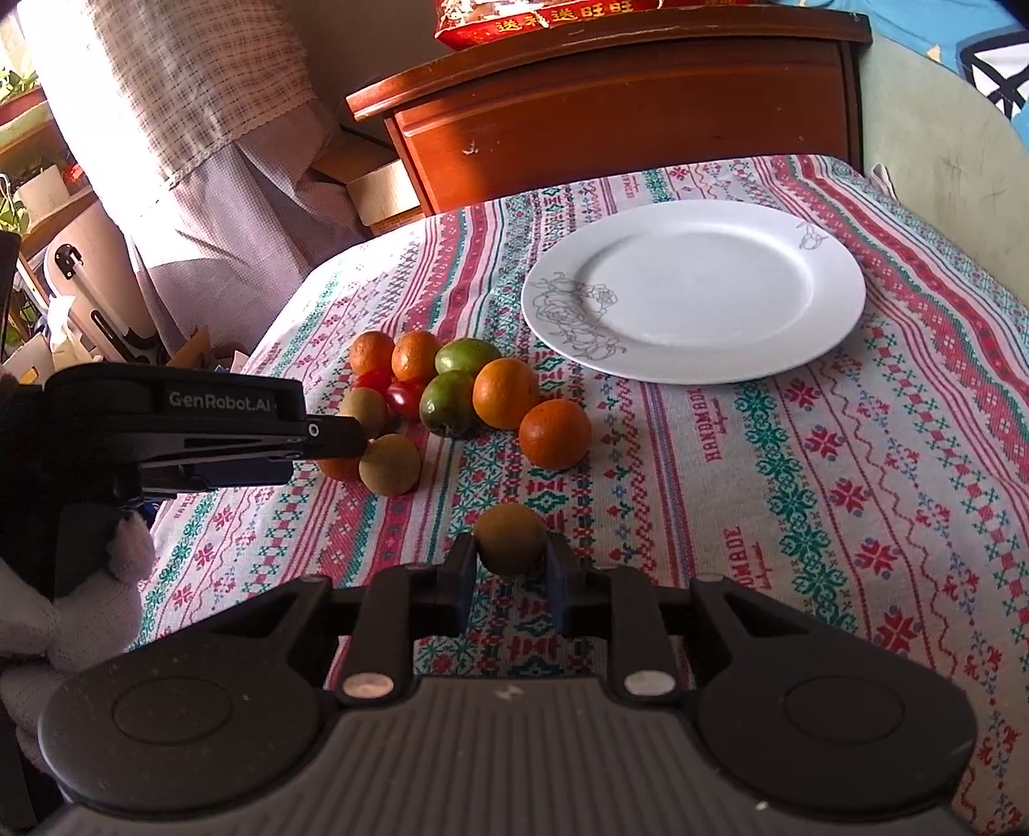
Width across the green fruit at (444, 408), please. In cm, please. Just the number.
2.6
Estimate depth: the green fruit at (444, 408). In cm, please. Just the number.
22.3
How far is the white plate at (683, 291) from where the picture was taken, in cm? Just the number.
25.5
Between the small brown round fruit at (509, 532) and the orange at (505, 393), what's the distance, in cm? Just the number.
9.0
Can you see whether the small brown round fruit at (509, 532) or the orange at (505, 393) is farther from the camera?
orange
